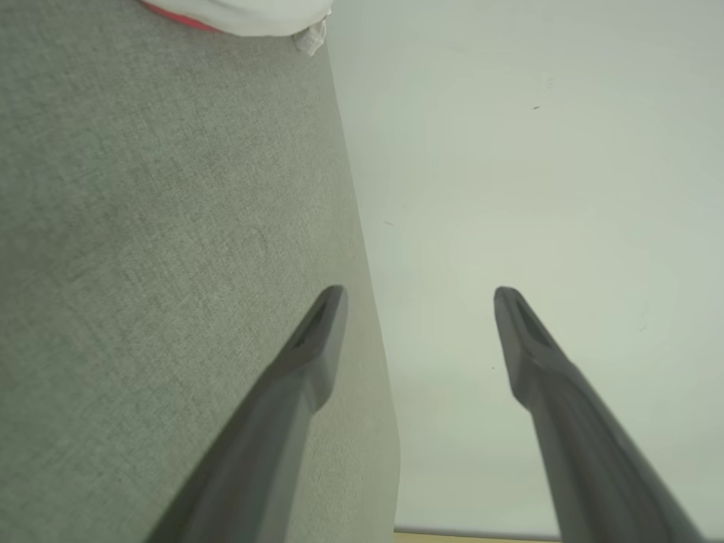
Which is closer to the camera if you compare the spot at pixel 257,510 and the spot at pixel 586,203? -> Comparing the spot at pixel 257,510 and the spot at pixel 586,203, the smaller distance from the camera belongs to the spot at pixel 257,510.
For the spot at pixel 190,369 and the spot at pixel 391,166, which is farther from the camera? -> Comparing the spot at pixel 190,369 with the spot at pixel 391,166, the object at greater depth is the spot at pixel 391,166.
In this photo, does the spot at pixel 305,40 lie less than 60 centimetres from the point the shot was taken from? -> Yes
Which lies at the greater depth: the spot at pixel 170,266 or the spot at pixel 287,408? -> Comparing the spot at pixel 170,266 with the spot at pixel 287,408, the object at greater depth is the spot at pixel 170,266.
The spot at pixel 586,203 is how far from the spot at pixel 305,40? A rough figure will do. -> A straight line from the spot at pixel 305,40 to the spot at pixel 586,203 would be 53 centimetres long.
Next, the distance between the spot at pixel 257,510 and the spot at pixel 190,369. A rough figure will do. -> A string stretched from the spot at pixel 257,510 to the spot at pixel 190,369 would measure 13 centimetres.
